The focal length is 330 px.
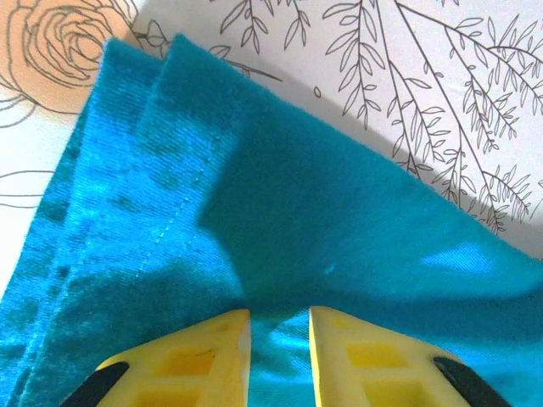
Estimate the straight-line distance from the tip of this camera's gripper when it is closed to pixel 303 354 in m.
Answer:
0.02

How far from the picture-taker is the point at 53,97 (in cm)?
6.7

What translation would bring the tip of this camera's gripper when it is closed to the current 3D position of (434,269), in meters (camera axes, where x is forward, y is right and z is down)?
(0.006, 0.047, -0.014)

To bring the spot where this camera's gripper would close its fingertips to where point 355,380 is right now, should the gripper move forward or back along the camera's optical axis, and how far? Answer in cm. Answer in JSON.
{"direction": "back", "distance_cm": 3.7}

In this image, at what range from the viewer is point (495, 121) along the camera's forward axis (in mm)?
107

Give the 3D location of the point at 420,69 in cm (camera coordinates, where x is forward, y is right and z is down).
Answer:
(9.2, 4.1, -3.8)

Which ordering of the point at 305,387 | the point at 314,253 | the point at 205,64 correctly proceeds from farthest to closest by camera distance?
the point at 305,387, the point at 314,253, the point at 205,64

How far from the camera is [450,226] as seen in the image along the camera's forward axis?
0.311 ft

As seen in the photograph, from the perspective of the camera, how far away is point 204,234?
7.5 centimetres

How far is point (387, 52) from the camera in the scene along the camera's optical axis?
0.09 m

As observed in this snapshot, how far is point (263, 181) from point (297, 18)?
0.04 m

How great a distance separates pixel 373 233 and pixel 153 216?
0.06m

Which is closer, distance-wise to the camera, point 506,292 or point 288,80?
point 288,80

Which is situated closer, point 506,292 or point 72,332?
point 72,332

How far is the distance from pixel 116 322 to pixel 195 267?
23mm

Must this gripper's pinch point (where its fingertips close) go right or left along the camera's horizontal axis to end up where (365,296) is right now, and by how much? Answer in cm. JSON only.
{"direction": "right", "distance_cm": 2.5}

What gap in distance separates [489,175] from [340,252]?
0.214 feet

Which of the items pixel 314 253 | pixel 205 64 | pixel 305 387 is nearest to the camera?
pixel 205 64

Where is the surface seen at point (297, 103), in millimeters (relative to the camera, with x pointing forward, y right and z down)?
(84, 6, -26)

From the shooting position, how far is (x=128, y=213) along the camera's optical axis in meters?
0.07

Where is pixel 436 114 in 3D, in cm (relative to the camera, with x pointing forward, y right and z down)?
(9.9, 4.9, -2.7)

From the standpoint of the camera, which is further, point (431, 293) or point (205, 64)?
point (431, 293)

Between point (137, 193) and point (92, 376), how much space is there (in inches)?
1.37

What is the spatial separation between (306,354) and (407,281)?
0.125 feet

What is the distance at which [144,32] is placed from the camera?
69 millimetres

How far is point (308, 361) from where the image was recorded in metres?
0.10

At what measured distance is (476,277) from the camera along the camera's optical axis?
0.10 meters
